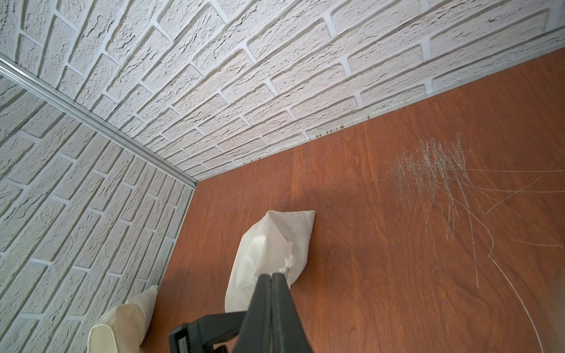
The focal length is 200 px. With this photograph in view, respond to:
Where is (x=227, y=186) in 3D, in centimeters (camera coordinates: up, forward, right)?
(-4.5, 75.8, -17.2)

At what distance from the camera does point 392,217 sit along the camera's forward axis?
373mm

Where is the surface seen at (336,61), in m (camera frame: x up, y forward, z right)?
(0.236, 0.446, 0.144)

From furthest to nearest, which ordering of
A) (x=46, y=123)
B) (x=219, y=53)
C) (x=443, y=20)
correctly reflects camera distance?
(x=46, y=123) > (x=219, y=53) > (x=443, y=20)

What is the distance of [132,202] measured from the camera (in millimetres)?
748

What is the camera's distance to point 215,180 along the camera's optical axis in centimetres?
83.1

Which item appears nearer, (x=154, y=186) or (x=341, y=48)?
(x=341, y=48)

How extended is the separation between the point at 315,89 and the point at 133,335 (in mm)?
764

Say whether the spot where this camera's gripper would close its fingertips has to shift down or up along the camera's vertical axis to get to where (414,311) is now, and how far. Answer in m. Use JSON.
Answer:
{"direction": "down", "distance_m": 0.140}

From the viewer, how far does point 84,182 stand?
64.6 cm

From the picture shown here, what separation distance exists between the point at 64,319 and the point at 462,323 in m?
0.894

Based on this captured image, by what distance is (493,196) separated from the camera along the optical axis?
30.5 cm

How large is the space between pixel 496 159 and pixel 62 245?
1032 millimetres

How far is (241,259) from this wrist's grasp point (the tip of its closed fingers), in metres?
0.301

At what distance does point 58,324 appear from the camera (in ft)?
1.758

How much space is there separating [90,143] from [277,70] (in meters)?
0.686

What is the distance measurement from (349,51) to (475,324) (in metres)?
0.470

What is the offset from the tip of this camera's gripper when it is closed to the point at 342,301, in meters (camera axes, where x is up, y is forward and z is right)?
(-0.163, 0.257, 0.124)

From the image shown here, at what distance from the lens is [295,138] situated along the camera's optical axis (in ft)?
2.125

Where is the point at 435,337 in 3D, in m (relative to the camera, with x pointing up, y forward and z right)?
(-0.208, 0.268, 0.222)

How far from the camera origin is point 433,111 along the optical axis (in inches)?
16.87

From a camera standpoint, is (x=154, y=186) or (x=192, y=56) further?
(x=154, y=186)

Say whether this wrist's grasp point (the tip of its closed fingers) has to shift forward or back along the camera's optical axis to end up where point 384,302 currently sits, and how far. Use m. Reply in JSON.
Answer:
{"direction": "forward", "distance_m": 0.223}

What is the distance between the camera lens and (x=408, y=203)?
0.369m

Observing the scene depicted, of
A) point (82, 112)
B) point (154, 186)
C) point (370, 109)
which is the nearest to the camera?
point (370, 109)

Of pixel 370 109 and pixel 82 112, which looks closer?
pixel 370 109

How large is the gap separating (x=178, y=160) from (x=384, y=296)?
2.675 ft
